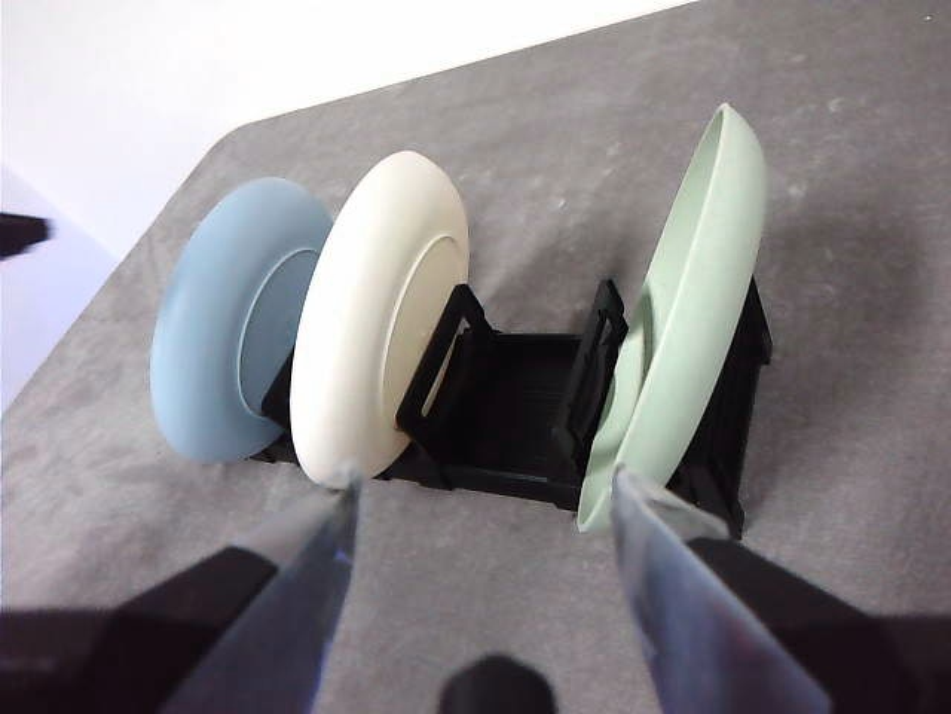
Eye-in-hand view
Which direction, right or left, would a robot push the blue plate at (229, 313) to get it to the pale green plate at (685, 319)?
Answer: right
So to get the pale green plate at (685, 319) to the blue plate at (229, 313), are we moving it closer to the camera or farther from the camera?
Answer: farther
